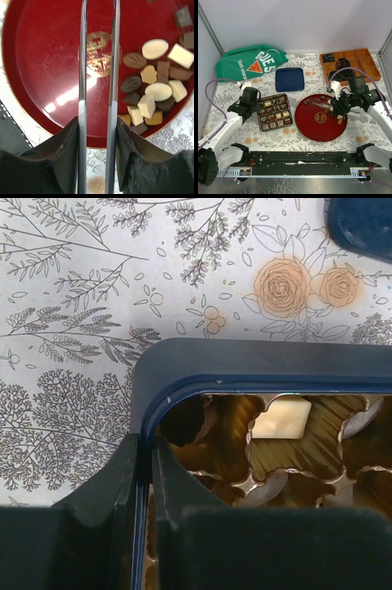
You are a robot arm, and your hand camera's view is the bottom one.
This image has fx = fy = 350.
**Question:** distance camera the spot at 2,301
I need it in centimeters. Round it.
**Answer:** Approximately 20 cm.

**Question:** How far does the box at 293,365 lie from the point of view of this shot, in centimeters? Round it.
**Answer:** Looks like 14 cm.

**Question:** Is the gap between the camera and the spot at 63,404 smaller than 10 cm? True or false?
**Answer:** false

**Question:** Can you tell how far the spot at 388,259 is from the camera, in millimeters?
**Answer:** I'd estimate 254 mm.

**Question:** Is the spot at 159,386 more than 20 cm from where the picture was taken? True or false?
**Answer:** false

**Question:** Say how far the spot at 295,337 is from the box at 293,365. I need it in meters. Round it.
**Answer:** 0.11 m

